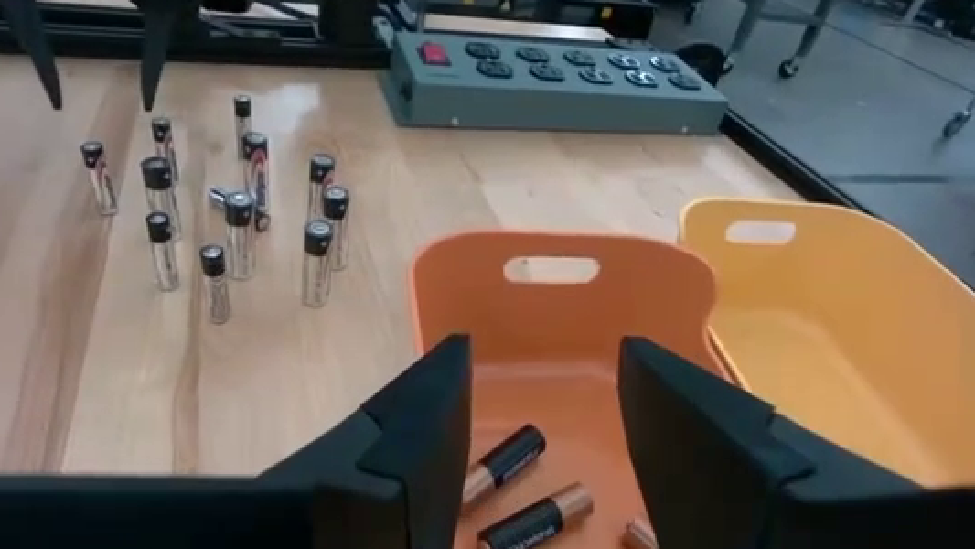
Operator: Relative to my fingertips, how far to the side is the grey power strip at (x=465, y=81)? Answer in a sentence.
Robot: The horizontal offset in the image from the tool tip to the grey power strip at (x=465, y=81) is 3.3 cm left.
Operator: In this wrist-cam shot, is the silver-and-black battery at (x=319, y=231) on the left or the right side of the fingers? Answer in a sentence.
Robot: The side of the gripper that the silver-and-black battery at (x=319, y=231) is on is the left.
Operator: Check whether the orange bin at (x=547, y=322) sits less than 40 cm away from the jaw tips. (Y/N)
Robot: Y.
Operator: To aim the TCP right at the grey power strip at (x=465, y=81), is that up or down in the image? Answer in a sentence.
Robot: To aim directly at the grey power strip at (x=465, y=81), the end effector must shift, in its own camera frame, up.
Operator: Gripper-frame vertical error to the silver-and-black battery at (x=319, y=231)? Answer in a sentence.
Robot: The up/down offset of the silver-and-black battery at (x=319, y=231) from the tool axis, in the gripper's frame, is 3.7 cm down.
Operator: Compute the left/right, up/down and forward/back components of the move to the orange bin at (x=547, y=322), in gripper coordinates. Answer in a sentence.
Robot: In the end effector's own frame, reaching the orange bin at (x=547, y=322) takes a move of 1.7 cm right, 8.0 cm down and 16.5 cm forward.
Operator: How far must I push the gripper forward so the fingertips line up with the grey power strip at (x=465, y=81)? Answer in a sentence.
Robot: The approach-axis offset between the TCP and the grey power strip at (x=465, y=81) is 41.4 cm.
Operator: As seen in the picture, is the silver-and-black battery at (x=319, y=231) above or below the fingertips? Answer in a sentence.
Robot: The silver-and-black battery at (x=319, y=231) appears above the fingertips in the picture.
